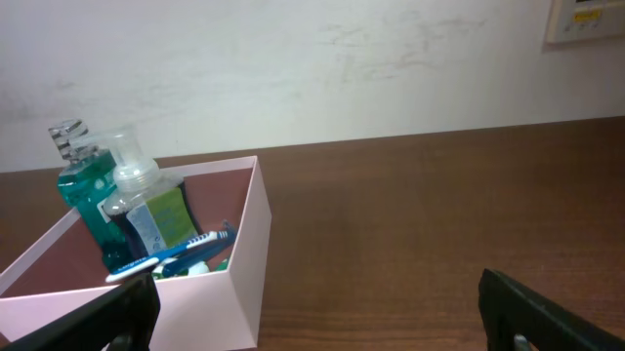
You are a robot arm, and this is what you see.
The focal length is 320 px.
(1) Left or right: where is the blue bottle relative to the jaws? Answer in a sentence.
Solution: To center on the blue bottle, the arm must translate left.
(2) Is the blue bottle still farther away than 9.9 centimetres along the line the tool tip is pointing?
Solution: Yes
